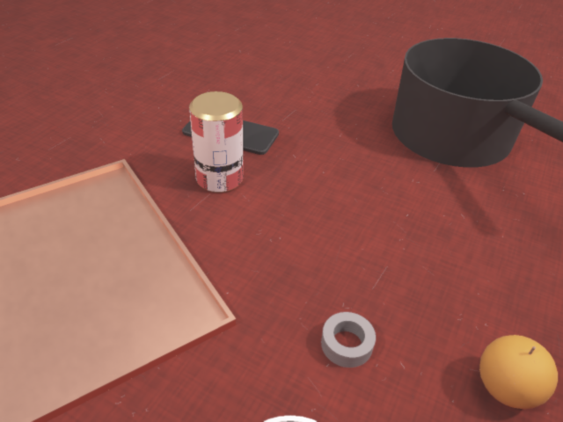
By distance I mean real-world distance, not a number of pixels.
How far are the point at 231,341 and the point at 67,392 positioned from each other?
0.16m

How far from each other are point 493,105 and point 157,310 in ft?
1.67

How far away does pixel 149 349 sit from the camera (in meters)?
0.50

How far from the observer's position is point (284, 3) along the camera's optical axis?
1211 millimetres

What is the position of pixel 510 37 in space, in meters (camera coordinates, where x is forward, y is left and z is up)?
(1.118, -0.510, 0.387)

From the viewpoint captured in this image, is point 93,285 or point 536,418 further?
point 93,285

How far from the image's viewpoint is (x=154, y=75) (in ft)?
3.03

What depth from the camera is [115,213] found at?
0.65m

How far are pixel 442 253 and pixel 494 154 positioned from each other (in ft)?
0.72

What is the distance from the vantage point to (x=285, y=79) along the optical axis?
3.058 ft

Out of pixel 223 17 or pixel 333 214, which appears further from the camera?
pixel 223 17

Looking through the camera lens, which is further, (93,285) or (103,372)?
(93,285)

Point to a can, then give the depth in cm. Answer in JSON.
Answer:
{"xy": [217, 141], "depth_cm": 62.7}

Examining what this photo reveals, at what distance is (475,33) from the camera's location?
1.12 metres

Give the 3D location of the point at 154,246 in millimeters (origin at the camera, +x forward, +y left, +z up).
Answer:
(607, 153, -43)

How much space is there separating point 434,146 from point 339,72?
0.970 feet

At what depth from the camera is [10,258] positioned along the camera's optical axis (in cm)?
58.3

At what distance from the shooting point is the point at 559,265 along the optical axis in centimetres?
61.6
